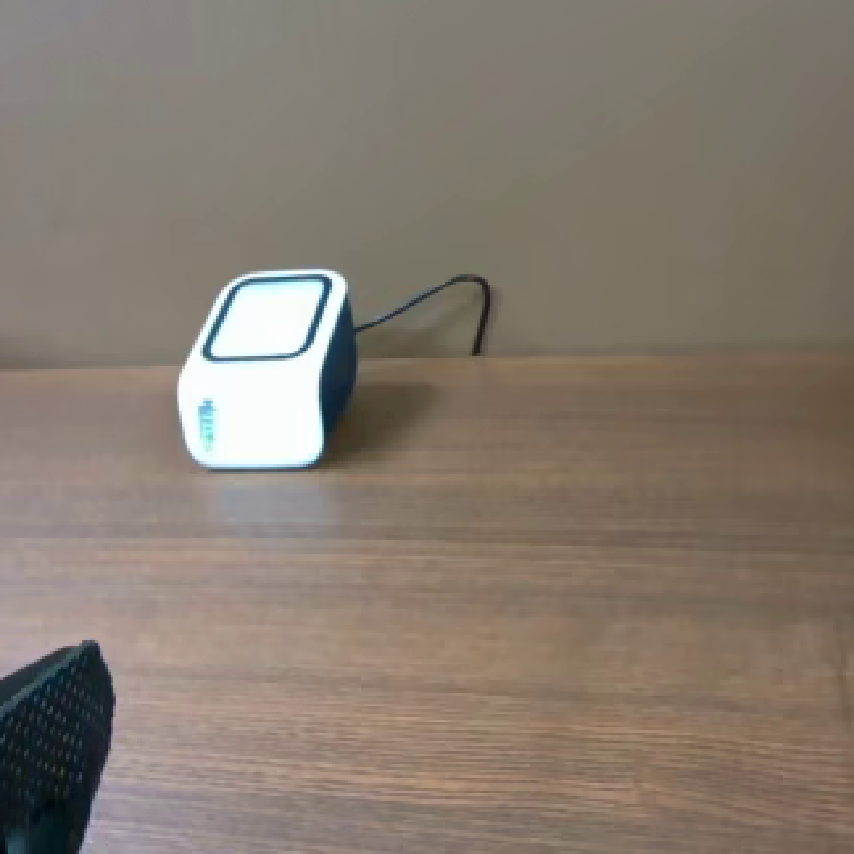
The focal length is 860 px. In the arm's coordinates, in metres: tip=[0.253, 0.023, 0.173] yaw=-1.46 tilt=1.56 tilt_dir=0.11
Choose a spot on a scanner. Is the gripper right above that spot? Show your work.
Scanner: pixel (270, 367)
Going straight down, the gripper lands: below the picture
Error right in the picture: about -0.165 m
Error up in the picture: about 0.389 m
Picture right, in the arm's axes = (cos(yaw), sin(yaw)) = (cos(-1.46), sin(-1.46)) = (0.111, -0.994)
Picture up, in the arm's axes = (-sin(yaw), cos(yaw)) = (0.994, 0.111)
Move = error right * picture right + error up * picture up = -0.165 * (0.111, -0.994) + 0.389 * (0.994, 0.111) = (0.368, 0.207) m
Target = tip + move = (0.253, 0.023) + (0.368, 0.207) = (0.621, 0.230) m
Length of the move = sqrt(0.368^2 + 0.207^2) = 0.422 m
Lined up (within 0.02 m)? 0.422 >= 0.02, so no
